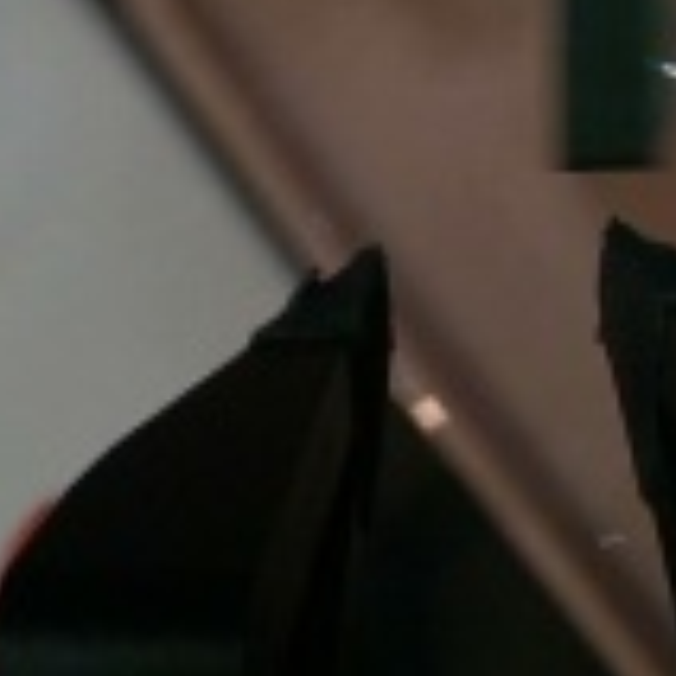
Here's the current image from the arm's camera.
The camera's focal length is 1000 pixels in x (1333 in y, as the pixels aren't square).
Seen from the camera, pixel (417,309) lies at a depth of 23.5 centimeters.
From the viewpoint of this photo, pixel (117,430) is 25.8 centimeters away.
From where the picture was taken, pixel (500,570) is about 24.0 centimeters away.
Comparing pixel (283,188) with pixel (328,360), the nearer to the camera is pixel (328,360).
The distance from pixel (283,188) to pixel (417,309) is 3.8 centimeters.
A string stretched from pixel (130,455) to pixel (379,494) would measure 15.5 centimeters.
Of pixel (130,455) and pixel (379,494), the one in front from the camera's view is pixel (130,455).
